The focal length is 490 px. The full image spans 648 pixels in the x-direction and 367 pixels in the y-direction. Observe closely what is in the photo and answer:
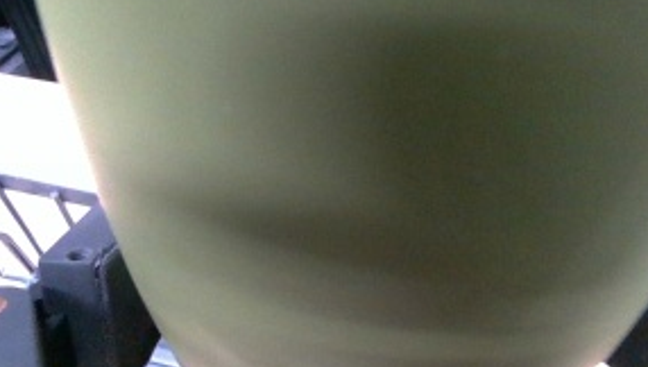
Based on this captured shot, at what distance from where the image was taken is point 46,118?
1.286ft

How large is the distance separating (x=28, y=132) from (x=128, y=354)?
370 millimetres

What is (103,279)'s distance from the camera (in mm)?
70

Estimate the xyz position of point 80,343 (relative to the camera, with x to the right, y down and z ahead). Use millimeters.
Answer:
(-36, 23, 73)

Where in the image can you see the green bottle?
[408, 152]

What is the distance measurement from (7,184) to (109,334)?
151mm

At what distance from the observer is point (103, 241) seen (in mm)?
74

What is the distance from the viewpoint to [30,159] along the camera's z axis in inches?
14.27

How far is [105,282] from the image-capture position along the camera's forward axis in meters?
0.07

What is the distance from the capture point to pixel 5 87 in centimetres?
41.3

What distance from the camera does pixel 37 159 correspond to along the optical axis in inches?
14.28

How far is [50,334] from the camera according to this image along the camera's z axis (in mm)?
67

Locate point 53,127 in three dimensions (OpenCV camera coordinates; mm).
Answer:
(-215, -44, 386)
